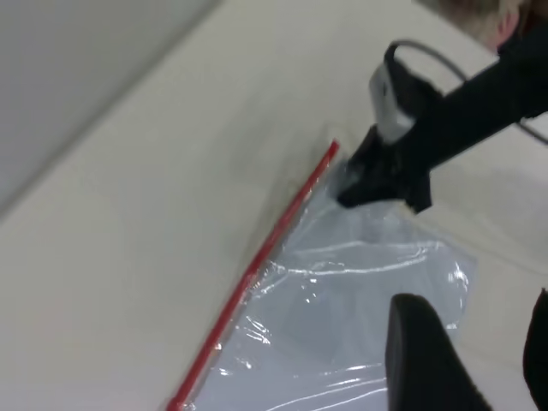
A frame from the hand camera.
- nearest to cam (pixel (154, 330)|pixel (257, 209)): pixel (154, 330)
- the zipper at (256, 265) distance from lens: 54.7 centimetres
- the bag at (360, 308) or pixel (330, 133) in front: the bag at (360, 308)
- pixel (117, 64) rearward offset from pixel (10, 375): 12.3 centimetres
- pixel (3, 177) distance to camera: 49.4 centimetres
